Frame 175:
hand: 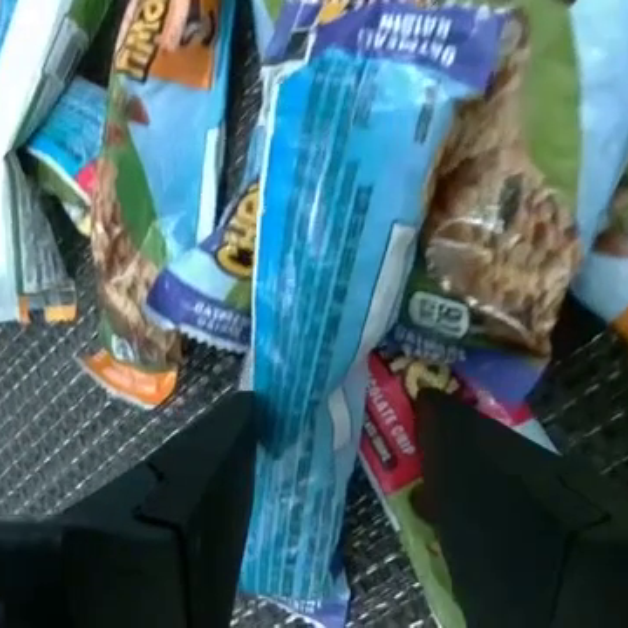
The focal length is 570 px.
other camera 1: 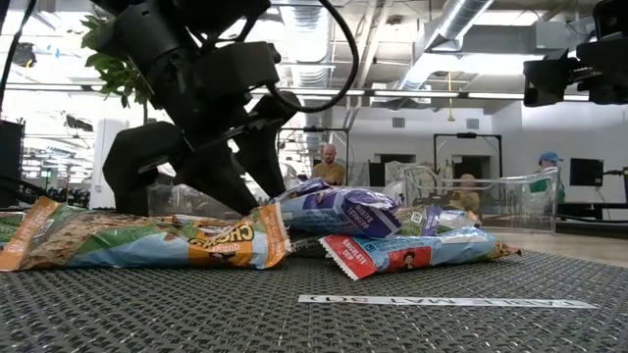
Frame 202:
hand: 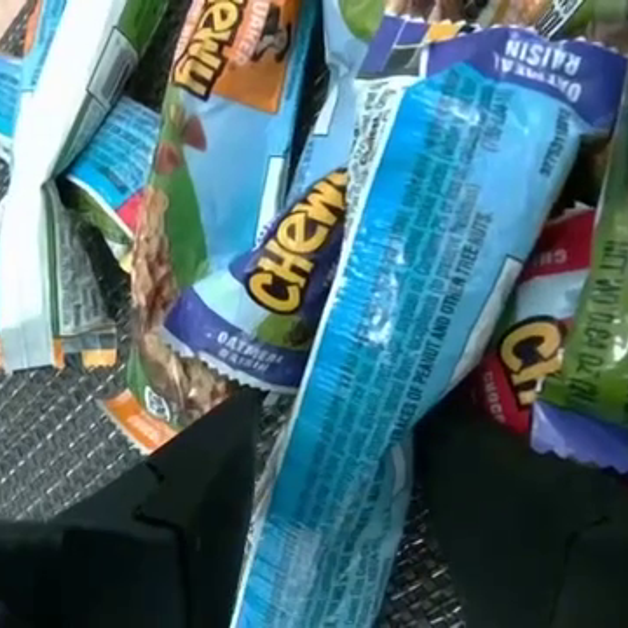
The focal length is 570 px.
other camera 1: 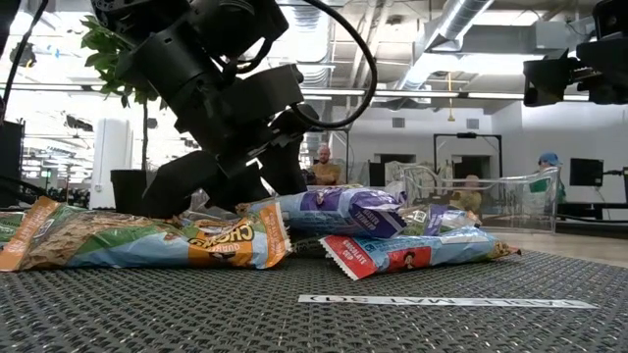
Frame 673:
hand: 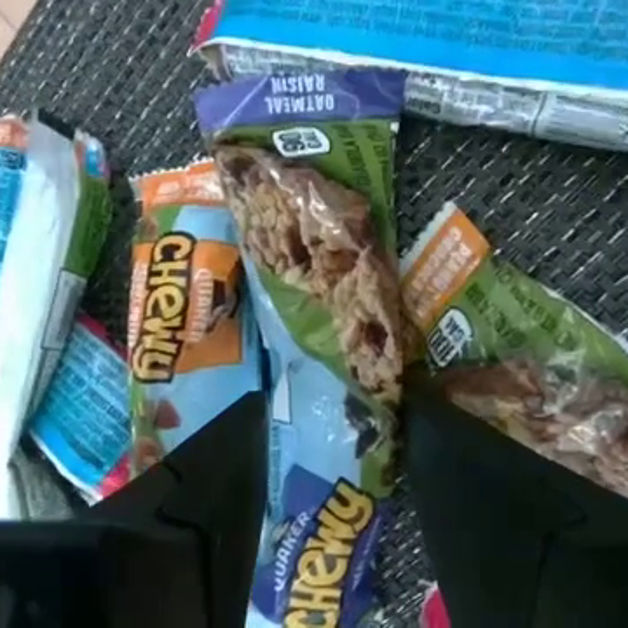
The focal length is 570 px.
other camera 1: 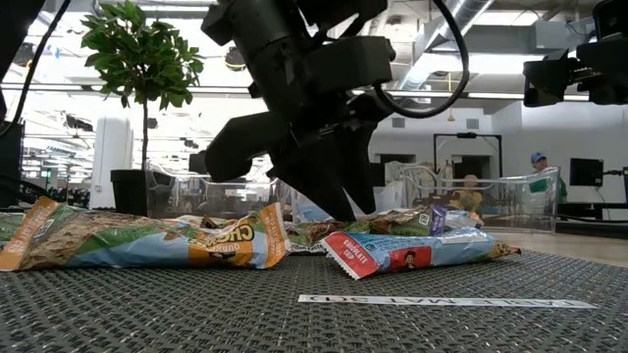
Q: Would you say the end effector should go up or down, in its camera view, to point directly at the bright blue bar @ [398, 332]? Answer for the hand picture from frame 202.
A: up
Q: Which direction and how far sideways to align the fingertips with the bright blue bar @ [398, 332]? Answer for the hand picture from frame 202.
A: right by 6 mm
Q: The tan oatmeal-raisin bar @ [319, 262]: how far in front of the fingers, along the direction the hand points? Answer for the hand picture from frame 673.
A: 7 mm
